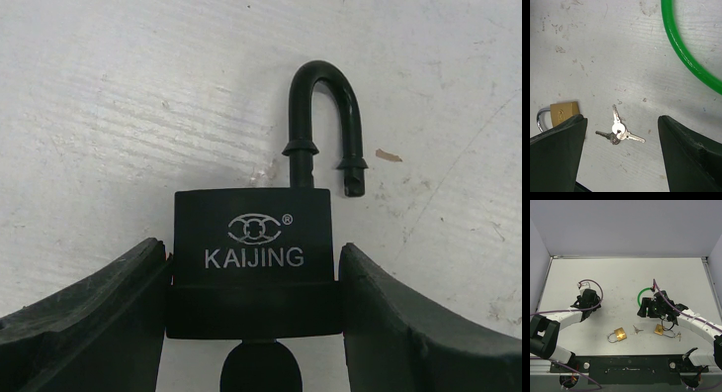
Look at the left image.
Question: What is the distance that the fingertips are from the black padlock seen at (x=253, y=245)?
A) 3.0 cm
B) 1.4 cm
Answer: B)

